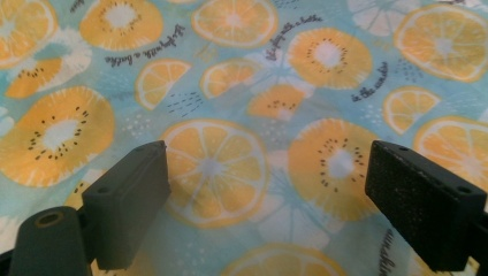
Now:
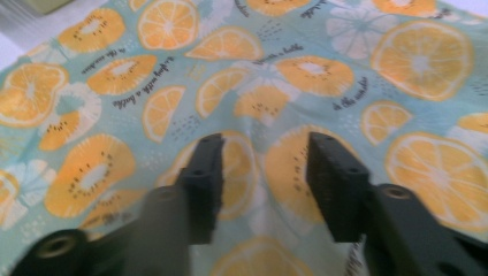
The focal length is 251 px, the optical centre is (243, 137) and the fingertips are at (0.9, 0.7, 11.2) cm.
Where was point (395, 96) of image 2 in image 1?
[419, 79]
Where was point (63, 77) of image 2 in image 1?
[51, 18]
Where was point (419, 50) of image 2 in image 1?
[442, 32]
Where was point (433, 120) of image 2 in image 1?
[464, 101]
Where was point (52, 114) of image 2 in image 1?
[29, 59]
